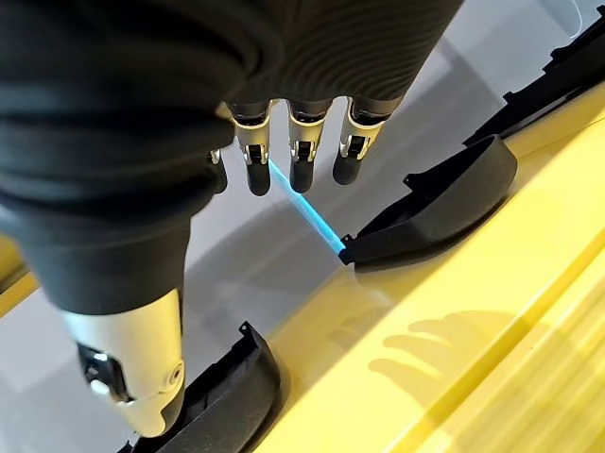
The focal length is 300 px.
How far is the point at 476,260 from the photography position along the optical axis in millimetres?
167

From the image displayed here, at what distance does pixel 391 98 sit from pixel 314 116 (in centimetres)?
6.1

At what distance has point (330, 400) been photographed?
16.0 centimetres

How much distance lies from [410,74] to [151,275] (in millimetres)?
85

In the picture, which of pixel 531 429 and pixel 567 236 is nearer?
pixel 531 429

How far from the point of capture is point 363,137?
0.480 feet

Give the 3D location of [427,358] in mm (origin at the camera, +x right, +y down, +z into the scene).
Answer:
(59, 50, 128)

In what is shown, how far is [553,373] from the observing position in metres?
0.09

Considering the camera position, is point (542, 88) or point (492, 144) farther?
point (542, 88)

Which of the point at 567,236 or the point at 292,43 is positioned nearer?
the point at 292,43

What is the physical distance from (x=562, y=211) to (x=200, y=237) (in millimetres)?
683

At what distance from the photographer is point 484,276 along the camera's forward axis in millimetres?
148

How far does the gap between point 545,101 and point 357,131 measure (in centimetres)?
34.8

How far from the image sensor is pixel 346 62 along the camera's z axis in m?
0.07

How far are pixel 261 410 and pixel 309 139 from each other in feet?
0.53

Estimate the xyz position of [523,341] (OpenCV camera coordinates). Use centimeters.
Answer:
(8.0, 3.4, 10.1)

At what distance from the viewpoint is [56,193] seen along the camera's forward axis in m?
0.05

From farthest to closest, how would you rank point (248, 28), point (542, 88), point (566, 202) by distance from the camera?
point (542, 88)
point (566, 202)
point (248, 28)

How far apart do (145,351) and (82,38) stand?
62 millimetres

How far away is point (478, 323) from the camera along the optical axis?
0.12 meters

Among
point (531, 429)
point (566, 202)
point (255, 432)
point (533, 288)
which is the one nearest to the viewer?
point (531, 429)

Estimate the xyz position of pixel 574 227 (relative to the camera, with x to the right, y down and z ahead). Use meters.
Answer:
(0.124, -0.006, 0.129)

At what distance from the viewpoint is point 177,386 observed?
0.275 ft
